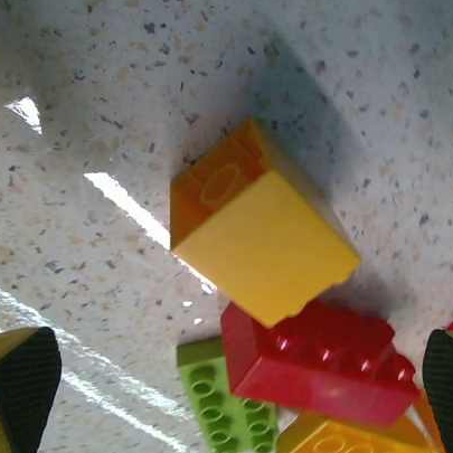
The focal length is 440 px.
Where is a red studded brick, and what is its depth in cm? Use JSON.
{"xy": [319, 361], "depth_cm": 13.2}
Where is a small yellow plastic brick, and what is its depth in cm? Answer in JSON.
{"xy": [257, 243], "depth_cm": 10.3}
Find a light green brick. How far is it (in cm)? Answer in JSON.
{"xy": [219, 416], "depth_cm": 16.5}
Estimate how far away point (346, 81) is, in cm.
11.8
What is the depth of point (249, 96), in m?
0.117
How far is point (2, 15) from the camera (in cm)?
10.0
